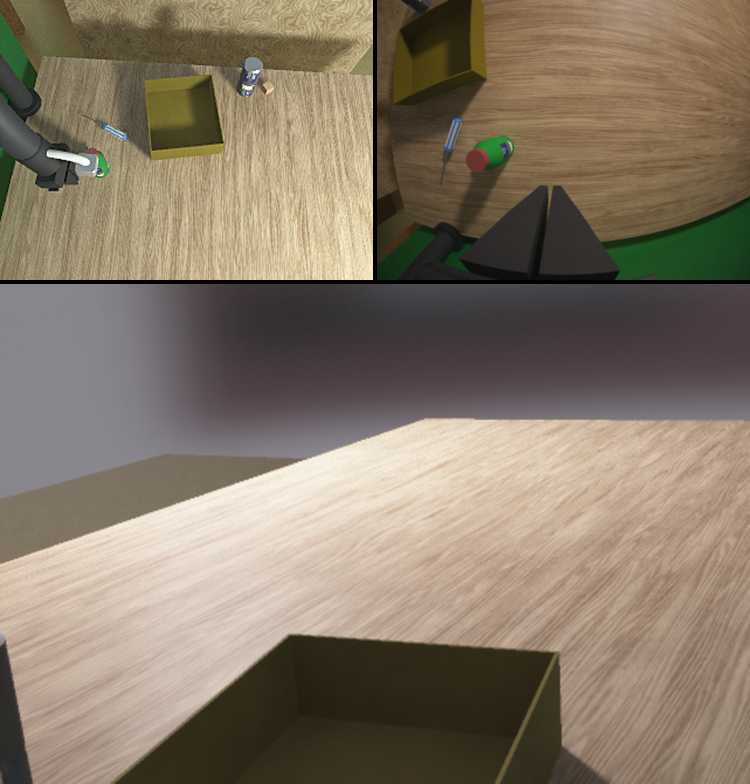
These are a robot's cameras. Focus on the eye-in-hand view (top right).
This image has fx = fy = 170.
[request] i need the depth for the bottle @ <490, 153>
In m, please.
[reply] 0.218 meters
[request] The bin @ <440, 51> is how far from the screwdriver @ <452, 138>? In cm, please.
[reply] 21.2 centimeters
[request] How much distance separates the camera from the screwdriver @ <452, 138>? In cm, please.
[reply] 29.3 centimeters
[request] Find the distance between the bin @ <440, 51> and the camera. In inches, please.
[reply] 11.2 inches
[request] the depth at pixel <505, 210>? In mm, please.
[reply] 336 millimeters
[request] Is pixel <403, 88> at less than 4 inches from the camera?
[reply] no
